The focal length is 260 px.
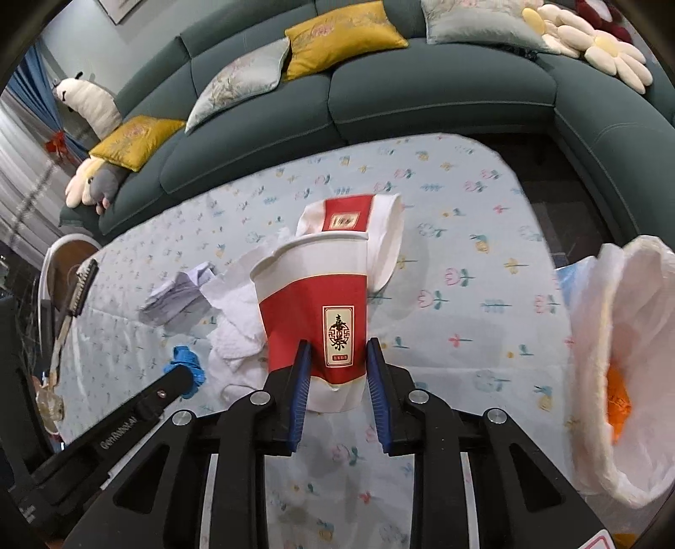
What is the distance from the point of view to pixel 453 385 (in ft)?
0.532

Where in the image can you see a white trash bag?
[612, 346]

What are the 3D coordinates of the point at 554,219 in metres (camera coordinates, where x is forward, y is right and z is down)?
(0.609, 0.688, -0.205)

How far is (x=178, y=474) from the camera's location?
0.042m

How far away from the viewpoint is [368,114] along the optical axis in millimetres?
593

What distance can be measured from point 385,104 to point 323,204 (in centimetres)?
53.8

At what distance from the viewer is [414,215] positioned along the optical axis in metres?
0.237

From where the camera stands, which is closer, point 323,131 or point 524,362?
point 524,362

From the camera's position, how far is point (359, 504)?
140mm

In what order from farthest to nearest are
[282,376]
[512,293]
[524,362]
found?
[512,293], [524,362], [282,376]

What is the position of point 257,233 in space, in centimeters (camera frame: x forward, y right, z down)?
(29.8, -9.7, -6.0)

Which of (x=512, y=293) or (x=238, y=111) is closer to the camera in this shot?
(x=512, y=293)

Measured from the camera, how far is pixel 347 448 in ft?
0.540

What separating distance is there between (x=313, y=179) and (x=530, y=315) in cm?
28.1

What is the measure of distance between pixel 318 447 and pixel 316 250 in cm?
14.7

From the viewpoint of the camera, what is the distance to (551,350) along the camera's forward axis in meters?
0.143

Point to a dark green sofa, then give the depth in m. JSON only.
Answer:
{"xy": [380, 85], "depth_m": 0.540}

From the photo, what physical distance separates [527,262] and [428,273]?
0.090m

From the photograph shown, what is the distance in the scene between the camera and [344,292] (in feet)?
0.389
